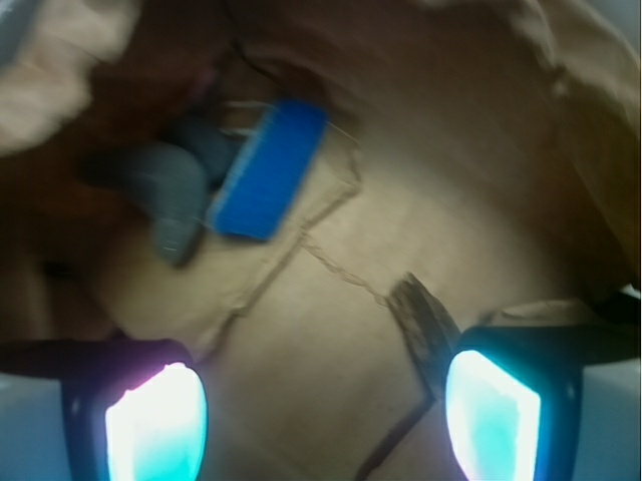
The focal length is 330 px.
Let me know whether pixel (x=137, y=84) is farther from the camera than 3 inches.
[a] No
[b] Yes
b
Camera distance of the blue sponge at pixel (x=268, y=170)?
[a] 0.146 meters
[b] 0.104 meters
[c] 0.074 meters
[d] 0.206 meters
a
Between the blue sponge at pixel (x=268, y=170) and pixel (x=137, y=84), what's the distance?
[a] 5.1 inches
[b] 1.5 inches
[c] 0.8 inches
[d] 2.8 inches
d
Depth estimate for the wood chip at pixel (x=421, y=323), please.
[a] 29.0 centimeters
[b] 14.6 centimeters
b
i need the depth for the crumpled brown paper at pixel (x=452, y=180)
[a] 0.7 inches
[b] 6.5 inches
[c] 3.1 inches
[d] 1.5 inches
b
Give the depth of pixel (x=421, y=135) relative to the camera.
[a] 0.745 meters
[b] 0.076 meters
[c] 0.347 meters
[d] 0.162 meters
d
